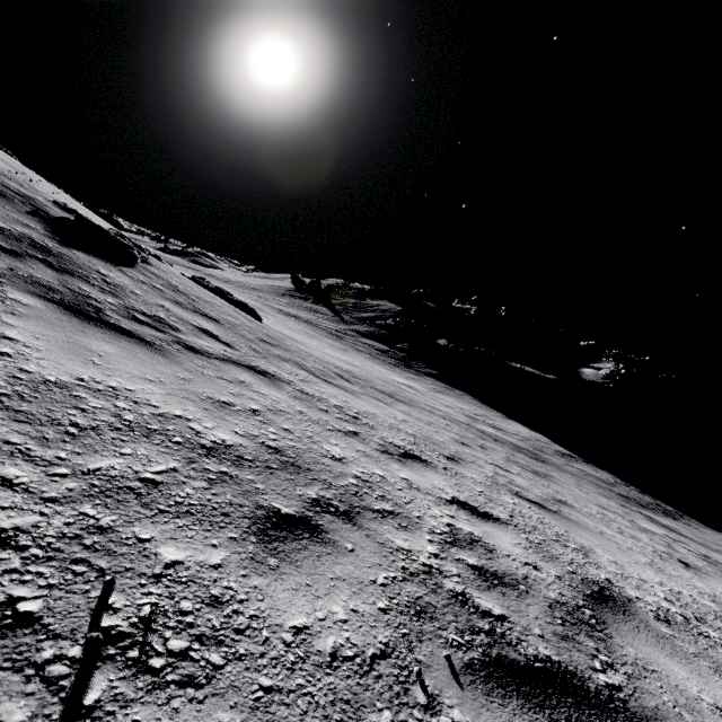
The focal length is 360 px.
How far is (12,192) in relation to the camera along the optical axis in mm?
5703

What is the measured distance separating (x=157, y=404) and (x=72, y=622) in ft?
5.03

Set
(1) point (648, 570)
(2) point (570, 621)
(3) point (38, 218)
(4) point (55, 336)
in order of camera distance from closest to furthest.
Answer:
1. (2) point (570, 621)
2. (4) point (55, 336)
3. (1) point (648, 570)
4. (3) point (38, 218)

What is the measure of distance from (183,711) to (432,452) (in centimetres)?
465

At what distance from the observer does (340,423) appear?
13.7 feet

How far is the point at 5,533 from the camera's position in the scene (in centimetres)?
108

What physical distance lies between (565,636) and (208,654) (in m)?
2.02

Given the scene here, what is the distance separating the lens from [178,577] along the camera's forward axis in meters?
1.23

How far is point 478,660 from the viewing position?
1.54 meters

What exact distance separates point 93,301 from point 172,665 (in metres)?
3.89

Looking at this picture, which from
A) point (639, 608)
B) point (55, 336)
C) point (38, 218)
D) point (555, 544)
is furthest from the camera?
point (38, 218)

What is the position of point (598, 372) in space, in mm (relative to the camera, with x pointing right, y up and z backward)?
(25120, -1253, -38188)

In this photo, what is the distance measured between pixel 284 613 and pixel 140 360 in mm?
2395

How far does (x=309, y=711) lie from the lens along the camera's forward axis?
103cm

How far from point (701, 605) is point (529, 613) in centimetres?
366

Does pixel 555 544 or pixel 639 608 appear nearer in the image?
pixel 639 608

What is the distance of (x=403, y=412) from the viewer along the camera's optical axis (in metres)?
8.39

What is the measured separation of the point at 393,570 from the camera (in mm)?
1884

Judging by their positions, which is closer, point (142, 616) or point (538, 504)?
point (142, 616)

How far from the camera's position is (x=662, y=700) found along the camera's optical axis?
6.20ft

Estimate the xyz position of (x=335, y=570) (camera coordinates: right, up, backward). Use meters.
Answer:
(-0.12, -0.96, -1.66)

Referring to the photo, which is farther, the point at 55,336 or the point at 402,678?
the point at 55,336

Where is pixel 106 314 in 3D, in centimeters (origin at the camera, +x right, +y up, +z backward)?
(-261, 48, -370)
